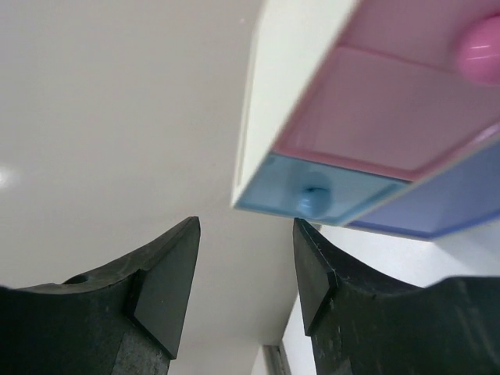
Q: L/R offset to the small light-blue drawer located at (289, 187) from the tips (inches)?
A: 0.9 in to the right
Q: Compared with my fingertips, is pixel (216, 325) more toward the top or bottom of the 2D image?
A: Bottom
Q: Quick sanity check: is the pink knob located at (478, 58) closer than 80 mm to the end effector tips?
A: No
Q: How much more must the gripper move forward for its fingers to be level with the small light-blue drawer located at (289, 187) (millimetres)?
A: About 24 mm
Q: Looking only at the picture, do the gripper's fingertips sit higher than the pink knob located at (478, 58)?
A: No
